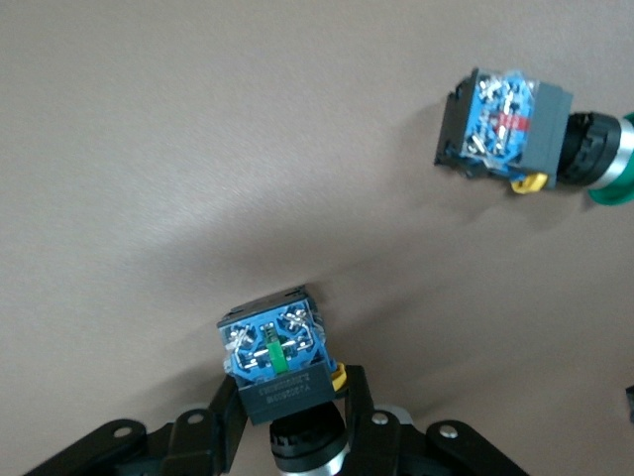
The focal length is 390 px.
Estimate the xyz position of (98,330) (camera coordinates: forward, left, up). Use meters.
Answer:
(0.157, 0.092, -0.037)

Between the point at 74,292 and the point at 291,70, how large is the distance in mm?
128

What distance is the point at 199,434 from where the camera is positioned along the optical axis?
10.8cm

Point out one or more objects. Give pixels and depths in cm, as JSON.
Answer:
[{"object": "black-and-blue button", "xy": [277, 357], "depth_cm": 13.2}]

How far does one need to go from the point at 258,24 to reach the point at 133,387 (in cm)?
16.0

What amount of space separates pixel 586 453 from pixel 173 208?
0.720 feet

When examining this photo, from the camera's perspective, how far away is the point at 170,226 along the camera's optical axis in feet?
0.519

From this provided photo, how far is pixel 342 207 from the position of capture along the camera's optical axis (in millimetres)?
164

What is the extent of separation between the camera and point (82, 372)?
6.20 inches

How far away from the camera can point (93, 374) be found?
0.519 feet

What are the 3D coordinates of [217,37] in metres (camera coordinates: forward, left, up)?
(0.156, 0.042, 0.084)

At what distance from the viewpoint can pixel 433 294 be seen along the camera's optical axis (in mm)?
170

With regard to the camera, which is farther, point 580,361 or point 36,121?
point 580,361

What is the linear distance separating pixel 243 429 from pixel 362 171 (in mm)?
116

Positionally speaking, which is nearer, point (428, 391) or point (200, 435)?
point (200, 435)

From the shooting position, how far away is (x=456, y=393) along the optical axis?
0.567 feet

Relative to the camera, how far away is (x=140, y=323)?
0.159 metres
